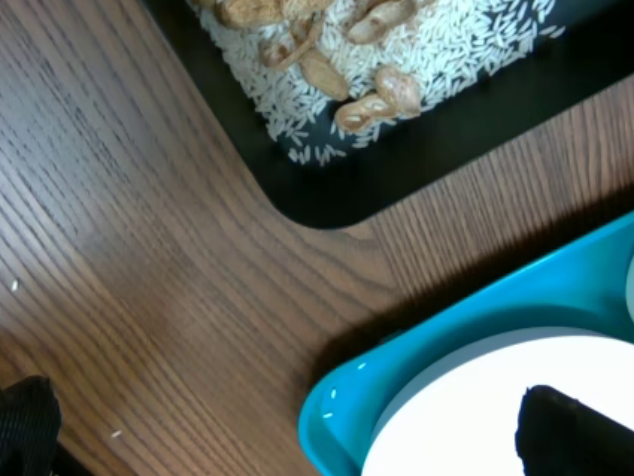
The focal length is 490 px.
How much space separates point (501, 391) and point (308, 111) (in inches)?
6.87

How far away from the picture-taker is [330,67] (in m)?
0.177

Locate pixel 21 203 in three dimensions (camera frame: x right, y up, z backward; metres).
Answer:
(-0.122, 0.014, -0.192)

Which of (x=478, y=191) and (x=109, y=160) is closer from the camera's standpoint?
(x=109, y=160)

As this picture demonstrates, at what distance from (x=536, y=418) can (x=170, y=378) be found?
19.5 centimetres

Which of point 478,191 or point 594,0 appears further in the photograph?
point 478,191

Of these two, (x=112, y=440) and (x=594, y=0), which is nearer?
(x=594, y=0)

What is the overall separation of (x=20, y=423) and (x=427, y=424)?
0.726 ft

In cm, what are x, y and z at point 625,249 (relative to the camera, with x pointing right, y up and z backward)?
(15.2, -0.6, -24.6)

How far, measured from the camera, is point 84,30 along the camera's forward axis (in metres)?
0.167

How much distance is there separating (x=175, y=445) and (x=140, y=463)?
0.024 meters

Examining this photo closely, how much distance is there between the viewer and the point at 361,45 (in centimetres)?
17.5

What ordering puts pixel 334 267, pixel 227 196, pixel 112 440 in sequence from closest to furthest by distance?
pixel 227 196
pixel 334 267
pixel 112 440

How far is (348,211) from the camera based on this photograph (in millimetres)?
181

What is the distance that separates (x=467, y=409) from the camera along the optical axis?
0.855 feet

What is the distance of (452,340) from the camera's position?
0.840 ft

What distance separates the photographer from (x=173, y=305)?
8.86 inches

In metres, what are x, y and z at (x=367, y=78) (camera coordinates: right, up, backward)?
(0.019, 0.060, -0.182)

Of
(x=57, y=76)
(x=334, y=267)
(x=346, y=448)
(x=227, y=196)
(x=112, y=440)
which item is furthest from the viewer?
(x=346, y=448)

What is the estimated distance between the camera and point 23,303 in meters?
0.213

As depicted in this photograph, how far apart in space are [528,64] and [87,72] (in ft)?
0.547

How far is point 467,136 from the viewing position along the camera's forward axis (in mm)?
178

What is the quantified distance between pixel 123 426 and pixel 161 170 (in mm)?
147
